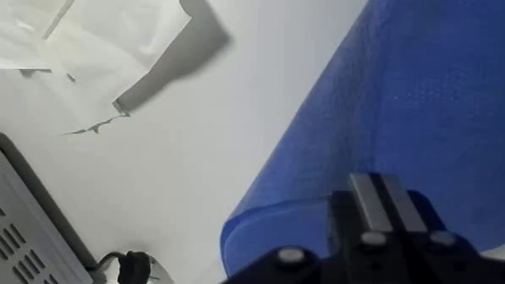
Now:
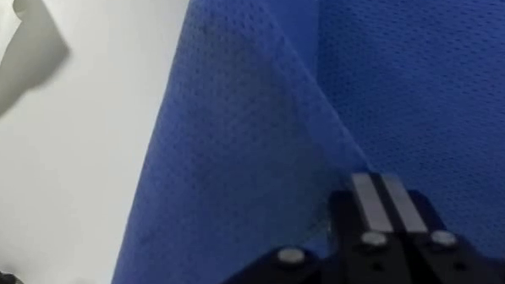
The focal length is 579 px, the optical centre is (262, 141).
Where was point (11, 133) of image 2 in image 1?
[149, 122]
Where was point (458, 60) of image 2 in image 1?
out of view
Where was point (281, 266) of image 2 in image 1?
on the gripper
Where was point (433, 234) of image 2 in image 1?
on the gripper
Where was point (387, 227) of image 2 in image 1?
on the gripper
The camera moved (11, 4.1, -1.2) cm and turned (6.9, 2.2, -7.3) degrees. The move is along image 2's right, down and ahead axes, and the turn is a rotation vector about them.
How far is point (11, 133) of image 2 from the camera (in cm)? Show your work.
Same point in image 1: (149, 122)
Lens distortion: small
Corrected for the turn = (149, 122) rotated by (-6.9, -2.2, 7.3) degrees = (124, 176)
Shift in x = 124 - 11 = 113 px
Pixels from centre = 124 - 262 = -138 px
Depth = (focal length × move right - pixels from centre × move ahead) / shift = (579 × 11 - (-138) × (-1.2)) / 113 = (6369 - 165.6) / 113 = 6203.4 / 113 = 54.9 cm
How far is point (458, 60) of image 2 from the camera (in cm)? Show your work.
Same point in image 1: out of view, so can't triangulate
Estimated depth ≈ 25.9 cm
